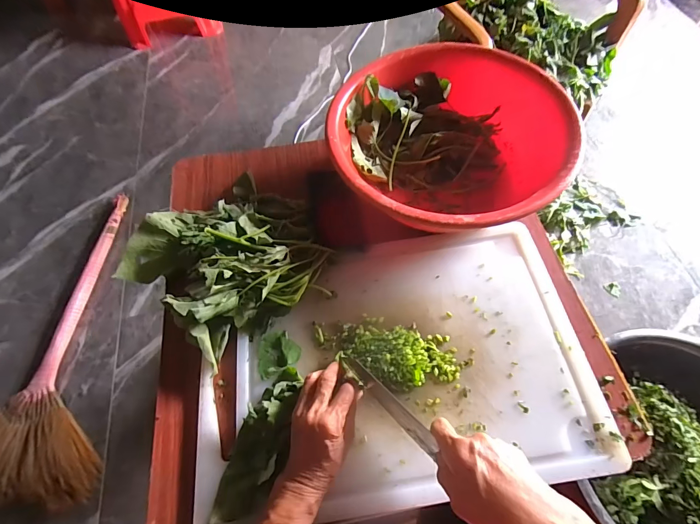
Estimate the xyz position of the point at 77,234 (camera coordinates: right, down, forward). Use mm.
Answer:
(-782, -78, 1035)

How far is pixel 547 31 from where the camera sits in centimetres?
86.0

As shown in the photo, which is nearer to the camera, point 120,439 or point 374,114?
point 374,114

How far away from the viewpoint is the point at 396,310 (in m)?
0.490

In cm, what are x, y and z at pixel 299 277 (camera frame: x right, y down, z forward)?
(-6.7, 2.1, 48.4)

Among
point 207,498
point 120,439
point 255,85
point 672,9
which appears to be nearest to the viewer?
point 207,498

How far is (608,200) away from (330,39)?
1219mm

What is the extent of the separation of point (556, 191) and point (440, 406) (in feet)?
0.983

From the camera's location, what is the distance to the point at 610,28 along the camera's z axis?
86.9cm

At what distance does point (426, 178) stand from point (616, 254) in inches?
31.73

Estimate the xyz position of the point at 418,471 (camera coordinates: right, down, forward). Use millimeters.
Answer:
(75, 232, 397)

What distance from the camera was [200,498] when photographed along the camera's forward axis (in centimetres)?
39.0

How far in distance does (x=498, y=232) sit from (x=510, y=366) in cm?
19.9

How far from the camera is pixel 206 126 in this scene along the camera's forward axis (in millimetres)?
1279

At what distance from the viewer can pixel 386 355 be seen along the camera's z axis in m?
0.443

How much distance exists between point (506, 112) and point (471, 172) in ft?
0.373

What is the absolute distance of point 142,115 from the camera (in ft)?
4.286

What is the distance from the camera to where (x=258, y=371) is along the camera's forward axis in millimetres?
457

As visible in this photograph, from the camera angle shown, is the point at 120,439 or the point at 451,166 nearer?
the point at 451,166

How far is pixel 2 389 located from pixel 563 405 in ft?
3.718

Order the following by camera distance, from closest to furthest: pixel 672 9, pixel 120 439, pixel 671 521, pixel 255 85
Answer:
pixel 671 521 → pixel 120 439 → pixel 255 85 → pixel 672 9

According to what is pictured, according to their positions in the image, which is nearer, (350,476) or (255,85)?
(350,476)

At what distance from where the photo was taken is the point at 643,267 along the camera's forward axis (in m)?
1.041
